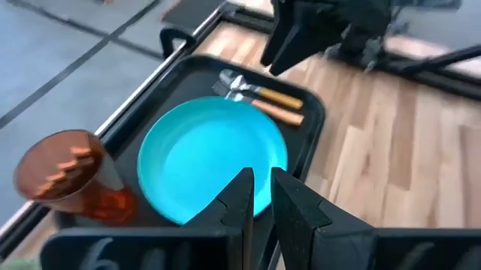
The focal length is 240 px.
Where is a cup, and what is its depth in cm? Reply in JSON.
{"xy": [68, 177], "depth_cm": 31.1}
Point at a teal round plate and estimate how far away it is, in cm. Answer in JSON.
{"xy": [214, 137], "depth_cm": 47.5}
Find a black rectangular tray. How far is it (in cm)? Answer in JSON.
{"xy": [189, 79], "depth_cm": 56.6}
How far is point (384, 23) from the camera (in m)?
0.207
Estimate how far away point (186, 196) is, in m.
0.405
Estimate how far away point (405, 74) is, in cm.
60.4
